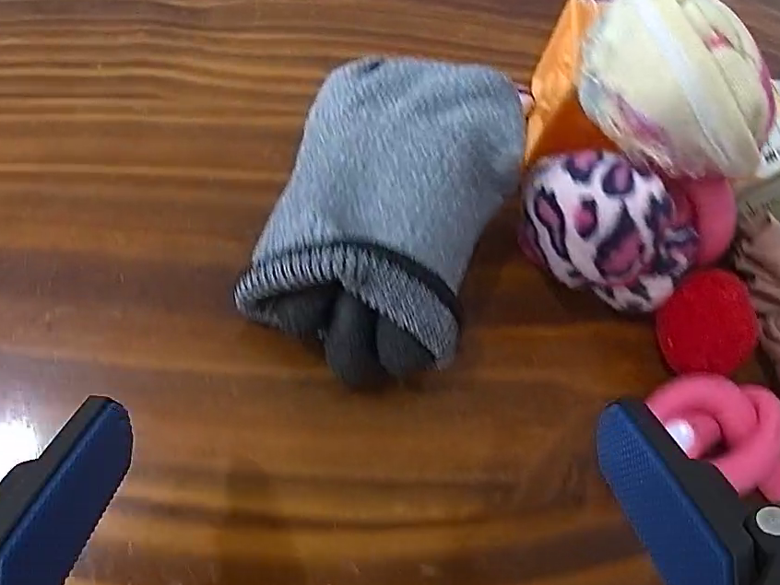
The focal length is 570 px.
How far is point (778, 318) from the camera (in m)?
0.180
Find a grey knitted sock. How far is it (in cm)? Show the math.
Pixel: (413, 148)
Edges: (293, 171), (473, 246)
Apparent size = √((473 - 293)² + (246 - 171)²) = 195 px
Actual size ≈ 5.8 cm
Distance from the camera = focal length · actual size / apparent size = 570 · 5.8 / 195 = 17.0 cm
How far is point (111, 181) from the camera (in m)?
0.193
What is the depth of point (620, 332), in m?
0.195
